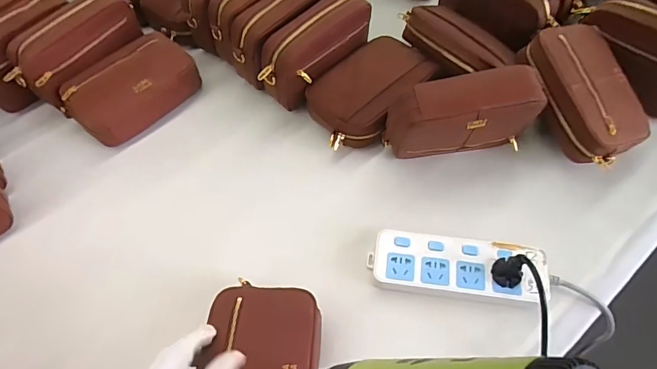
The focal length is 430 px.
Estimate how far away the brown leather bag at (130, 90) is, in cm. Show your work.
Edges: (77, 122), (188, 53)
Actual size ≈ 20.6 cm
Apparent size = √((188 − 77)² + (122 − 53)²) = 131 px
Depth = focal length × actual size ÷ apparent size = 430 × 20.6 ÷ 131 = 67.6 cm
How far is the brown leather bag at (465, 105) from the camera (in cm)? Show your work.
Edges: (386, 117), (546, 104)
Actual size ≈ 21.4 cm
Apparent size = √((546 − 386)² + (117 − 104)²) = 161 px
Depth = focal length × actual size ÷ apparent size = 430 × 21.4 ÷ 161 = 57.2 cm
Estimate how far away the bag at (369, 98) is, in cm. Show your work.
Edges: (329, 146), (433, 63)
Actual size ≈ 20.6 cm
Apparent size = √((433 − 329)² + (146 − 63)²) = 133 px
Depth = focal length × actual size ÷ apparent size = 430 × 20.6 ÷ 133 = 66.6 cm
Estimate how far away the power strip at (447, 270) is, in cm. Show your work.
Edges: (368, 256), (550, 277)
Actual size ≈ 22.4 cm
Apparent size = √((550 − 368)² + (277 − 256)²) = 183 px
Depth = focal length × actual size ÷ apparent size = 430 × 22.4 ÷ 183 = 52.6 cm
